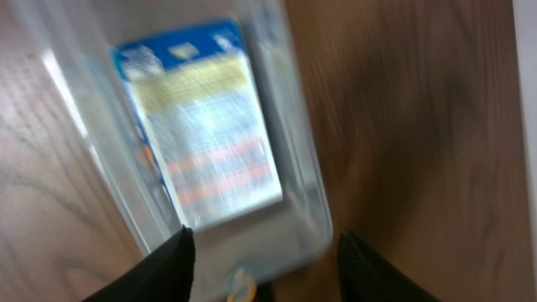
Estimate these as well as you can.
Estimate the distance between the fingertips and the box located at (x=205, y=126).
Options: 16 cm | 34 cm | 23 cm | 49 cm
16 cm
Camera view: the tub located at (x=306, y=197) left or right of the gripper?
Options: left | right
right
Please tell me the depth of the tub located at (x=306, y=197) as seen from the camera.
Options: 32 cm | 52 cm
32 cm
